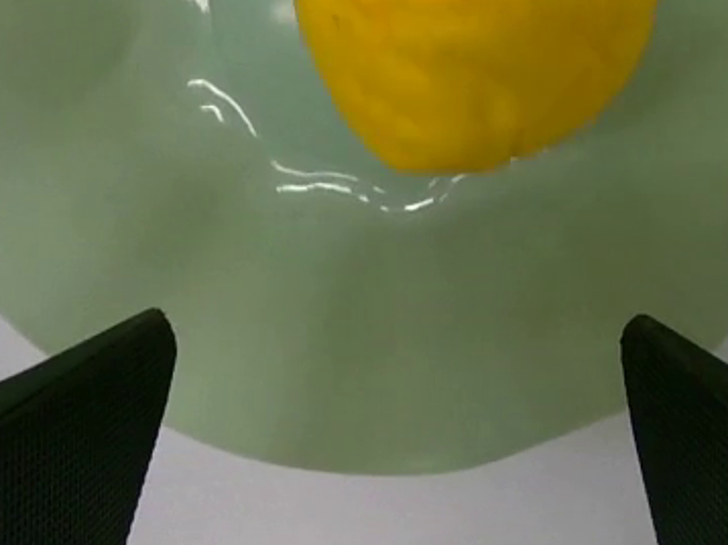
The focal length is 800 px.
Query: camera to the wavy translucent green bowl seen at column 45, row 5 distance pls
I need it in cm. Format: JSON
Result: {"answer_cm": 20.3}
